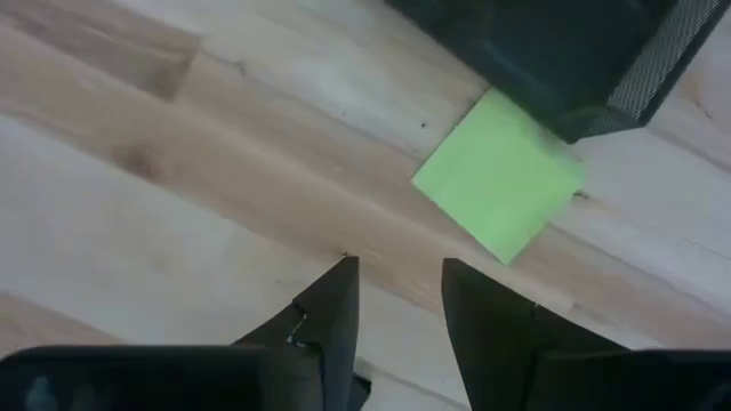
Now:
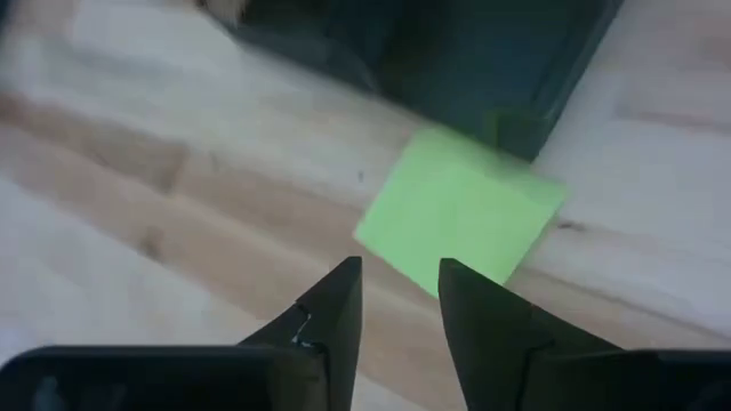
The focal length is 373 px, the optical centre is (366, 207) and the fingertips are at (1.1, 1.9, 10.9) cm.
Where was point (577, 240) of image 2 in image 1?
[585, 207]
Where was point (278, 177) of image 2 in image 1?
[327, 109]
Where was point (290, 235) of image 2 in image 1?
[339, 172]
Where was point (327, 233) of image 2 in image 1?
[380, 174]
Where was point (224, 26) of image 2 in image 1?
out of view
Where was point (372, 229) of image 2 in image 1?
[429, 177]
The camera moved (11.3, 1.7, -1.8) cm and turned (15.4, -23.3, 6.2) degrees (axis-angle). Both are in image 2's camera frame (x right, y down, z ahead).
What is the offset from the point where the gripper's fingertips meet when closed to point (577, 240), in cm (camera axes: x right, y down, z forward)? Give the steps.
Same point in image 1: (585, 207)
Lens distortion: small
Corrected for the turn = (585, 207) rotated by (-15.4, 23.3, -6.2) degrees = (895, 288)
Shift in x = 895 - 577 = 318 px
Pixels from centre = 895 - 366 = 529 px
Depth = (focal length * move right - pixels from centre * move ahead) / shift = (373 * 11.3 - 529 * (-1.8)) / 318 = (4214.9 - (-952.2)) / 318 = 5167.1 / 318 = 16.2 cm
Right of the camera = (x - centre x) * depth / focal length = (577 - 366) * 16.2 / 373 = 9.2 cm
Down from the camera = (y - centre y) * depth / focal length = (240 - 207) * 16.2 / 373 = 1.4 cm
Offset = (right, down, depth) - fingertips = (9.2, 1.4, 16.2) - (1.1, 1.9, 10.9) = (8.1, -0.5, 5.3) cm
Between the fingers? no
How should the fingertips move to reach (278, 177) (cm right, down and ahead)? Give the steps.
Same point in image 1: (327, 109)
Lens distortion: small
Corrected for the turn = (327, 109) rotated by (-15.4, 23.3, -6.2) degrees = (477, 207)
Shift in x = 477 - 278 = 199 px
Pixels from centre = 477 - 366 = 111 px
Depth = (focal length * move right - pixels from centre * move ahead) / shift = (373 * 11.3 - 111 * (-1.8)) / 199 = (4214.9 - (-199.8)) / 199 = 4414.7 / 199 = 22.2 cm
Right of the camera = (x - centre x) * depth / focal length = (278 - 366) * 22.2 / 373 = -5.2 cm
Down from the camera = (y - centre y) * depth / focal length = (177 - 207) * 22.2 / 373 = -1.8 cm
Offset = (right, down, depth) - fingertips = (-5.2, -1.8, 22.2) - (1.1, 1.9, 10.9) = (-6.3, -3.7, 11.3) cm
Between the fingers? no
